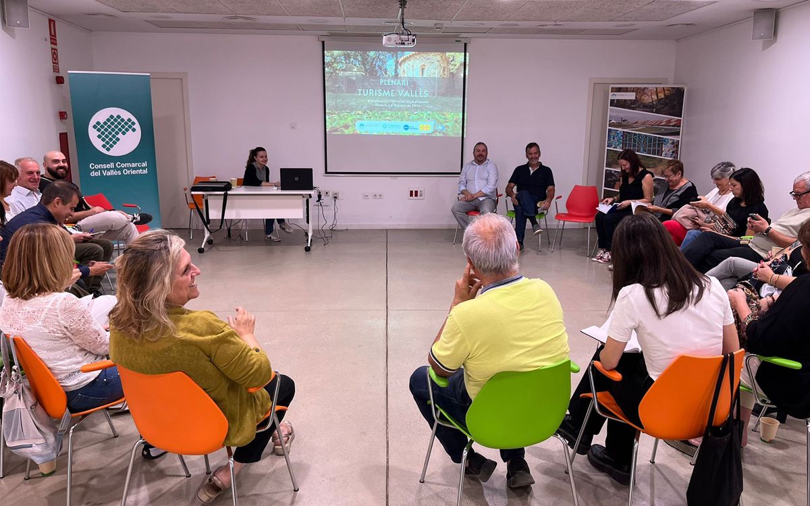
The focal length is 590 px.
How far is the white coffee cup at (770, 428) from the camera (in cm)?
294.5
